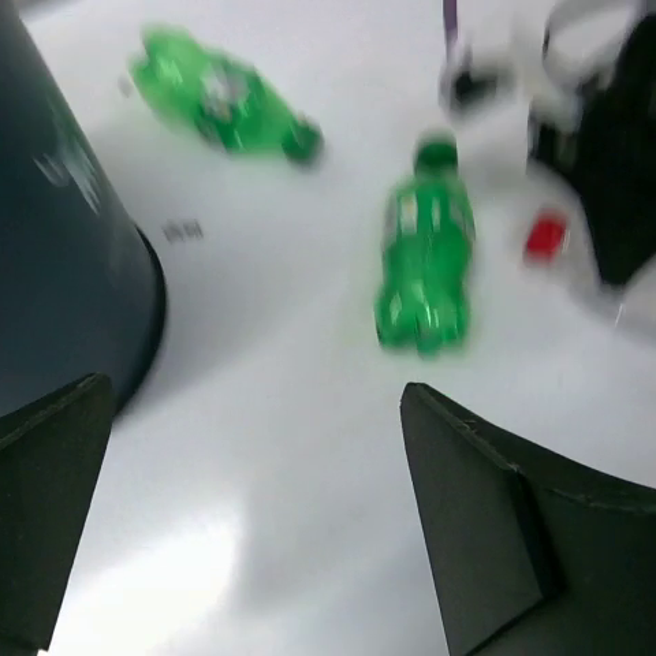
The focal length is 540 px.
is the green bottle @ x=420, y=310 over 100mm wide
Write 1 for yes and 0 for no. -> 0
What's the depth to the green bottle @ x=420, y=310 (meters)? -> Somewhere near 0.330m.
